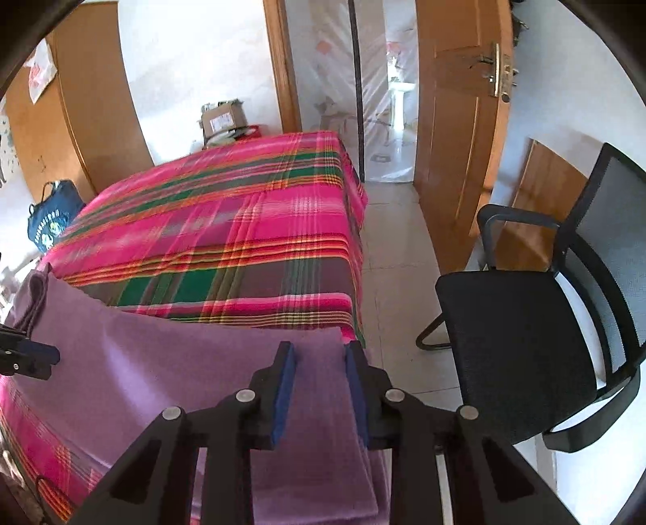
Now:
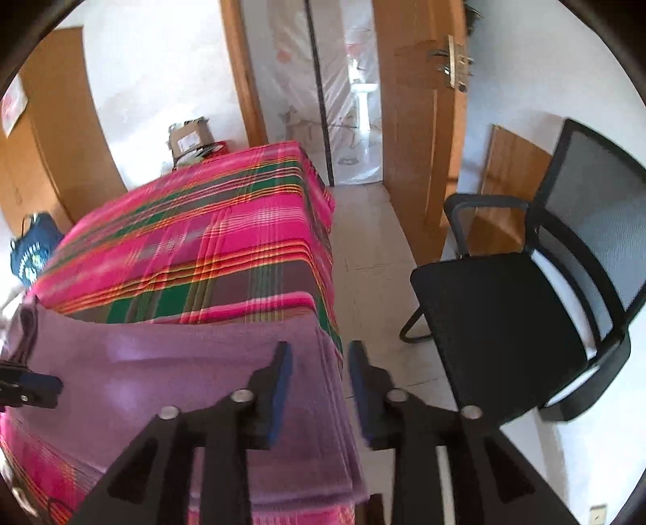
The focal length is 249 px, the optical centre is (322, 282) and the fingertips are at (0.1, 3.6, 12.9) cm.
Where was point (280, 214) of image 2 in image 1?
[319, 205]
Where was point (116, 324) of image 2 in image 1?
[127, 307]
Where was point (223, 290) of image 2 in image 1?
[252, 281]
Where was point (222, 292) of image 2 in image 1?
[252, 282]
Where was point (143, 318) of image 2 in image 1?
[160, 301]
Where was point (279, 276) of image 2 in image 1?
[317, 272]
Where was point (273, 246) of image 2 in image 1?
[311, 239]
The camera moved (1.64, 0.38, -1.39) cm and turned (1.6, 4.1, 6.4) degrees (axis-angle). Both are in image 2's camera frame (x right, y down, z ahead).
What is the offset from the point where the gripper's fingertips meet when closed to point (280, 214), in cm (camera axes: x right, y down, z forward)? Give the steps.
Match in image 1: (319, 205)
Lens distortion: too large to triangulate
Depth by eye ≈ 25.5 cm
Right of the camera ≈ -4.5 cm
Down from the camera ≈ -7.3 cm
Offset = (right, down, depth) - fingertips = (-4.5, -7.3, 25.5) - (0.1, 3.6, 12.9) = (-4.6, -10.9, 12.6) cm
If I closed now, would that point be between the fingertips? no
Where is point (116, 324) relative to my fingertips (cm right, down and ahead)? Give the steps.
Match in image 1: (127, 307)
Lens distortion: too large to triangulate
Depth by eye ≈ 16.2 cm
Right of the camera ≈ -18.3 cm
Down from the camera ≈ 3.8 cm
Offset = (right, down, depth) - fingertips = (-18.3, 3.8, 16.2) - (0.1, 3.6, 12.9) = (-18.4, 0.2, 3.3) cm
If I closed now, would that point be between the fingertips? no
